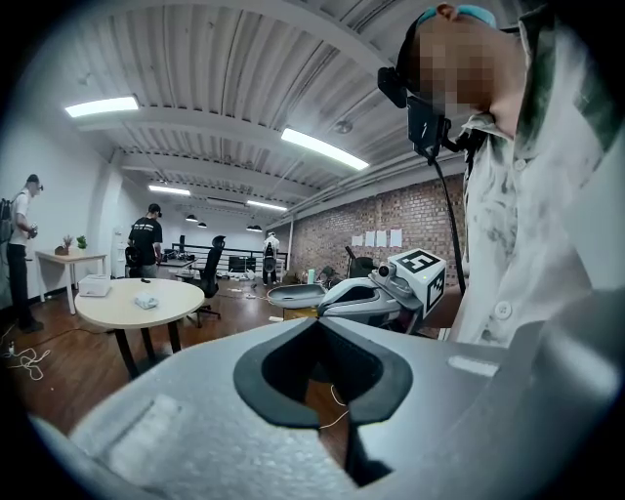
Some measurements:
### Check which of the surface at (254, 116) and the surface at (375, 195) is farther from the camera.
The surface at (375, 195).

### What distance separates the surface at (262, 296) from the camera?
About 3.29 m.

### Give the depth of the surface at (315, 167) relative to the camera.
About 3.01 m.

